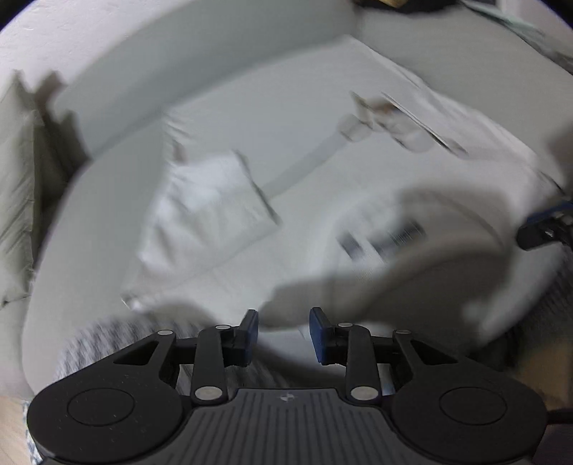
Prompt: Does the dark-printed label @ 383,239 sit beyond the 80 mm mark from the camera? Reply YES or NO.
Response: YES.

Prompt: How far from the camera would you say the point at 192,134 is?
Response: Looks like 394 mm.

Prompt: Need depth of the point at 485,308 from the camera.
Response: Approximately 138 mm.

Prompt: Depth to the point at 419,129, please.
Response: Close to 244 mm.

